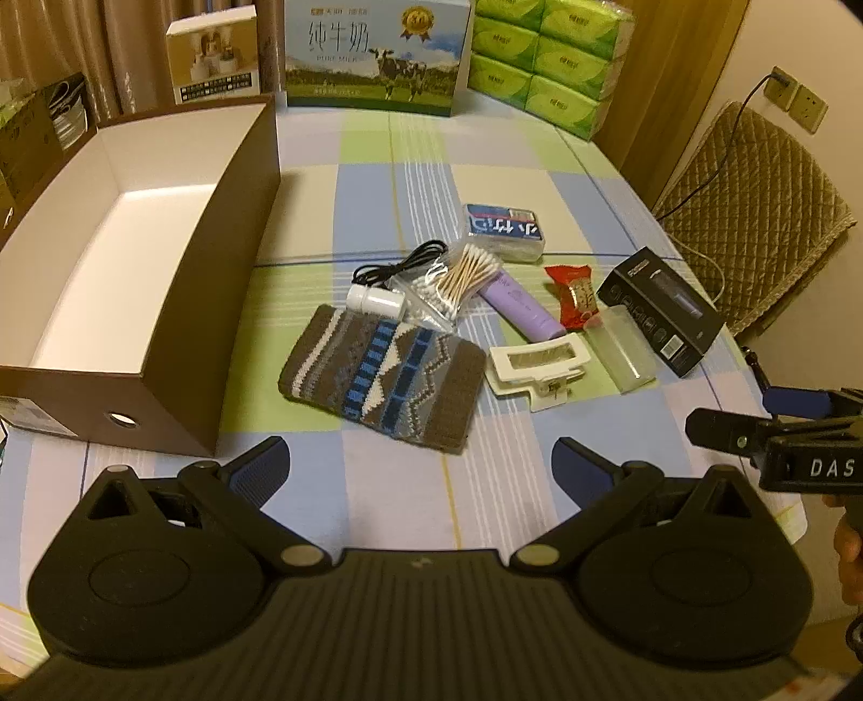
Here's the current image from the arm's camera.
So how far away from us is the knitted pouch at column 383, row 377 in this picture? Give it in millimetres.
About 279 millimetres.
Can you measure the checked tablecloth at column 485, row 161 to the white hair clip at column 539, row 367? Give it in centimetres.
About 33.5 centimetres.
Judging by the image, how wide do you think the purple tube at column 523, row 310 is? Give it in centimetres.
About 3.1 centimetres.
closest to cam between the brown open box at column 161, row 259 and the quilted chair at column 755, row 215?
The brown open box.
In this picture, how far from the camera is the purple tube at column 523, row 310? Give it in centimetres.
About 33.1 centimetres.
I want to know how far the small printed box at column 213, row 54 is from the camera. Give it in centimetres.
About 38.9 centimetres.
